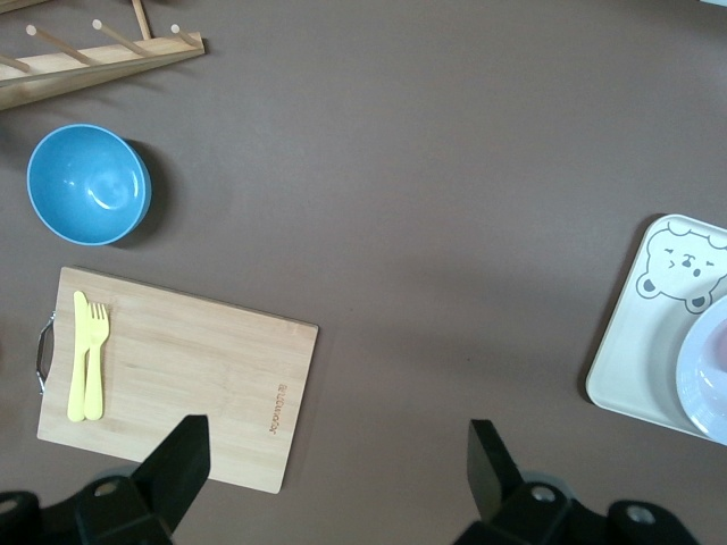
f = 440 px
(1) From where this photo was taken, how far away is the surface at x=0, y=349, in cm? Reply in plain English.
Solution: Relative to the camera, the surface at x=0, y=349 sits at a depth of 56.7 cm.
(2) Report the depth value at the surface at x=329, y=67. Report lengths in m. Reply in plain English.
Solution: The surface at x=329, y=67 sits 0.522 m from the camera.
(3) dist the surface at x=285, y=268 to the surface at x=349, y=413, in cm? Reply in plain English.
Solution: From the surface at x=285, y=268 to the surface at x=349, y=413 it is 20.9 cm.
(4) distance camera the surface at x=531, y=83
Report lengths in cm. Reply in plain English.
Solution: In this image, the depth of the surface at x=531, y=83 is roughly 52.6 cm.
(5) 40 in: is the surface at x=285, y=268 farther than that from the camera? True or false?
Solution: False
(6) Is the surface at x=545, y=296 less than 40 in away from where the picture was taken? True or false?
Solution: True
